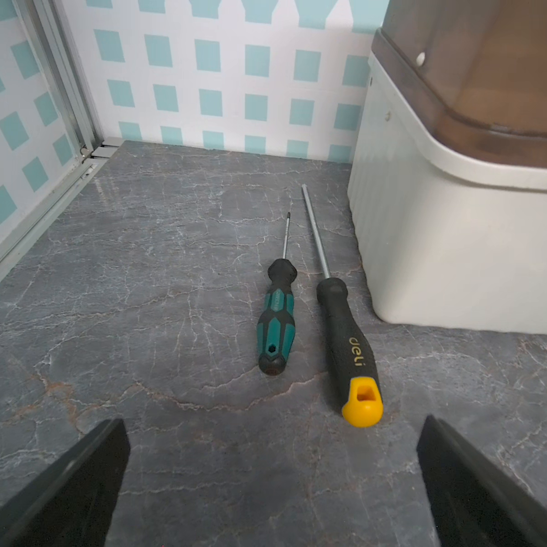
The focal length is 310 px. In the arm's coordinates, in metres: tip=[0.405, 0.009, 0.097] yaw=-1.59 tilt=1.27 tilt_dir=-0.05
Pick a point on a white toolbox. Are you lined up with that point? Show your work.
White toolbox: at (515, 246)
Going straight down, the gripper lands at: (258, 503)
Error right in the image ≈ 0.131 m
Error up in the image ≈ 0.090 m
Image right, in the arm's axes = (cos(yaw), sin(yaw)) = (cos(-1.59), sin(-1.59)) = (-0.019, -1.000)
Image up, in the arm's axes = (-sin(yaw), cos(yaw)) = (1.000, -0.019)
Move = error right * image right + error up * image up = 0.131 * (-0.019, -1.000) + 0.090 * (1.000, -0.019) = (0.088, -0.133) m
Goal = tip + move = (0.405, 0.009) + (0.088, -0.133) = (0.493, -0.124) m
Distance to move = sqrt(0.088^2 + (-0.133)^2) = 0.159 m
Lined up (within 0.02 m)? 0.159 >= 0.02, so no
